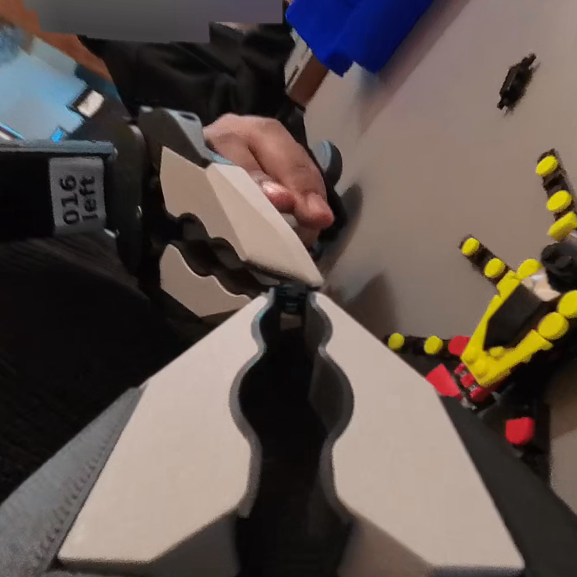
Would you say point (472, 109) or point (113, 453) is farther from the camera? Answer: Point (472, 109).
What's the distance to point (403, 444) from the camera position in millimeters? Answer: Its depth is about 79 mm.
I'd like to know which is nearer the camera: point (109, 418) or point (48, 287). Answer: Point (109, 418).
